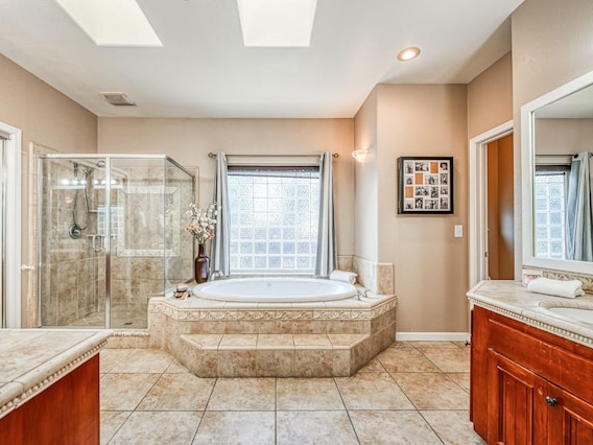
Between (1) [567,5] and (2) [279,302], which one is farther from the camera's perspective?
(2) [279,302]

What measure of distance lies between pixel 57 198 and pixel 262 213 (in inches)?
86.6

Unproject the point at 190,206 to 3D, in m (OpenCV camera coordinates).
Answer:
(-1.32, -0.20, 3.64)

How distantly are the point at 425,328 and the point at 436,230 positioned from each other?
3.26 ft

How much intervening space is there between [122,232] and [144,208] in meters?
0.37

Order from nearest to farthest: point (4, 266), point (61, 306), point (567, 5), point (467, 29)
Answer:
point (567, 5) → point (467, 29) → point (4, 266) → point (61, 306)

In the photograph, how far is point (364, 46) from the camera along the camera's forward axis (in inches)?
89.0

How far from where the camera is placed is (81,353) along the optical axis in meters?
0.84

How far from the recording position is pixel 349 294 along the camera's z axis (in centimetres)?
279

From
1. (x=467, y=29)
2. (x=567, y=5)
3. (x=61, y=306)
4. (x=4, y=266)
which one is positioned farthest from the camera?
(x=61, y=306)

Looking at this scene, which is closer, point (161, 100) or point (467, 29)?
point (467, 29)

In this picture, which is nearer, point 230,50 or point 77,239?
point 230,50

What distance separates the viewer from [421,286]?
2882 mm

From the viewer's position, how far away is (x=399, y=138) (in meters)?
2.88

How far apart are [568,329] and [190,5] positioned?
2545 millimetres

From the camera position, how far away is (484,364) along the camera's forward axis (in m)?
1.49

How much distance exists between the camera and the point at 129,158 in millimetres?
3119

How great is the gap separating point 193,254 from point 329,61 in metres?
2.70

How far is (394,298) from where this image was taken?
2.82 meters

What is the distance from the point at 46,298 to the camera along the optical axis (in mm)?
2928

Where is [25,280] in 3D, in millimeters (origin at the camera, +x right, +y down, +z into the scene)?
(-2482, 531, 2690)

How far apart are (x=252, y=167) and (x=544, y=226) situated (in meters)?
3.00

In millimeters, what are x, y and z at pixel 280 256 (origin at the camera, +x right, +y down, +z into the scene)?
(-208, 444, 3800)
